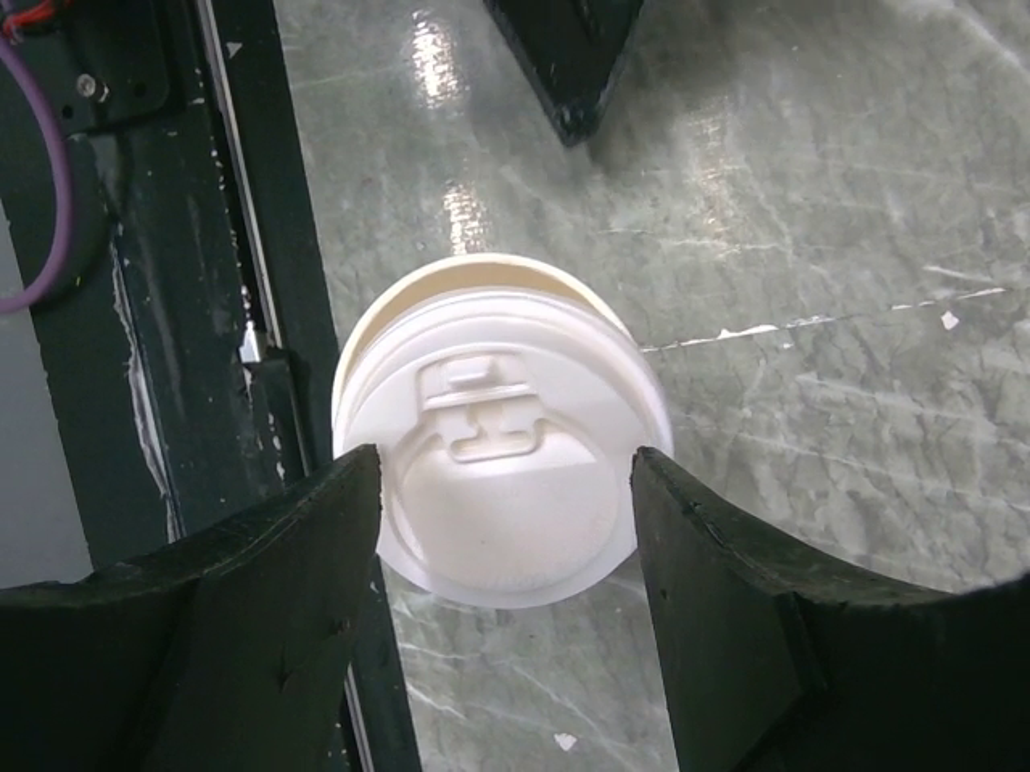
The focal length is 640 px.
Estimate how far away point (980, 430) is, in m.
0.25
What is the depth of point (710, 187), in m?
0.26
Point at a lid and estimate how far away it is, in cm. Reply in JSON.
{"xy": [506, 402], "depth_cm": 14.5}
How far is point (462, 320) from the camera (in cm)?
14.1
